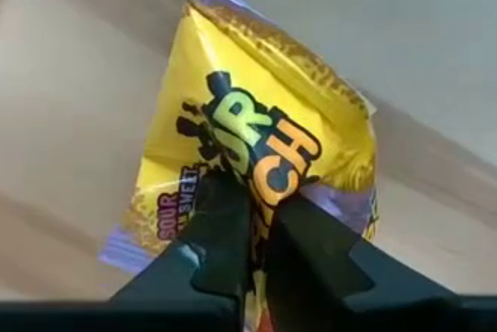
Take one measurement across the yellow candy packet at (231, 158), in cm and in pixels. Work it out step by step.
Physical size ~ 5.1 cm
Edges: (150, 131), (376, 206)
Apparent size = sqrt((376 - 150)**2 + (206 - 131)**2) = 238 px
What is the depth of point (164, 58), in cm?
13.8
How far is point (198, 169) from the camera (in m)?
0.106
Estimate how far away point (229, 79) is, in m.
0.096
